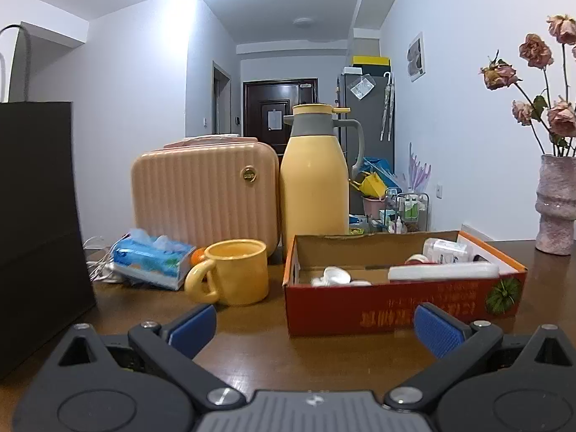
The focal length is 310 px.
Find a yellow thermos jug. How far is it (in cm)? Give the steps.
Position in the image: (313, 168)
Endpoints: (279, 177), (348, 182)
Span in the image = sqrt((348 - 279)^2 + (182 - 177)^2) = 69 px
Real span ≈ 13.5 cm
Distance from the camera = focal length * real span / span in the image = 310 * 13.5 / 69 = 60.7 cm
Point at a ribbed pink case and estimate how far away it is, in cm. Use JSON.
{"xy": [193, 196], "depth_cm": 56.4}
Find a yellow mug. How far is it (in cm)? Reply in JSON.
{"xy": [235, 266], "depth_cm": 42.5}
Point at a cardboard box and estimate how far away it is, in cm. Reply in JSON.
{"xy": [381, 307], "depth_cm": 35.3}
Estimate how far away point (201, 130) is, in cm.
297.8
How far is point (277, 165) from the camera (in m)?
0.598
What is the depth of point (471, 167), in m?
1.493
